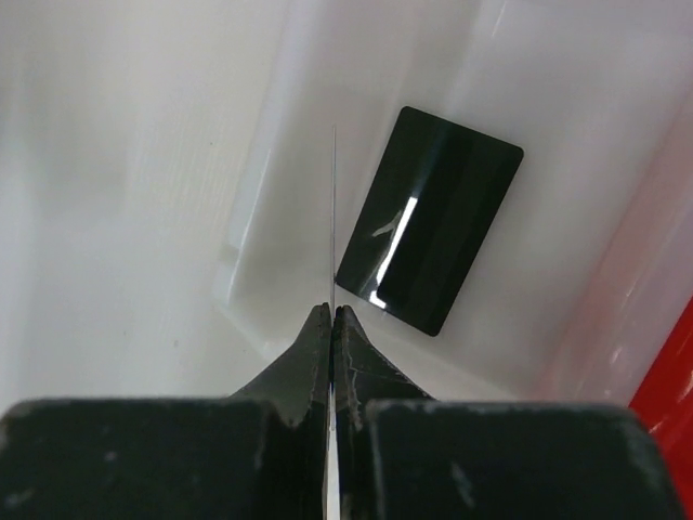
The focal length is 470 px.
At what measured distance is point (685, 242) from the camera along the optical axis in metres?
0.17

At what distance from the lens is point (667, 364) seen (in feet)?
0.56

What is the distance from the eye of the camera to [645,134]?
167 mm

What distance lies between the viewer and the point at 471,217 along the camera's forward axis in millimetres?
194

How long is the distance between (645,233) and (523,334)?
58 mm

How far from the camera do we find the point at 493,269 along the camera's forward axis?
19.4 centimetres

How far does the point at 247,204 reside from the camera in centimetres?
24.1

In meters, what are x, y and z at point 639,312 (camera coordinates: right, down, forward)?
(0.108, 0.019, 0.174)

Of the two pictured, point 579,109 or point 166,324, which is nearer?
point 579,109

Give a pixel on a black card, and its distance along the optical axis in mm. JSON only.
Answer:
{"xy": [427, 220], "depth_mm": 202}

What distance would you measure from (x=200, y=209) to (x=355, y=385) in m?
0.20

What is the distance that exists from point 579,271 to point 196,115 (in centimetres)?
20.0

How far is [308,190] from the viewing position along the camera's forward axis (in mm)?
226

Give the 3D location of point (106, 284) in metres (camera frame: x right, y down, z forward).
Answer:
(-0.152, 0.015, 0.292)

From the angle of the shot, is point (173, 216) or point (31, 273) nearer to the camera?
point (173, 216)

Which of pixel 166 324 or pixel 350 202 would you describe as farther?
pixel 166 324

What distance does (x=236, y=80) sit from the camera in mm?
235

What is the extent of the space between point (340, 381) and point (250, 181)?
0.17 m
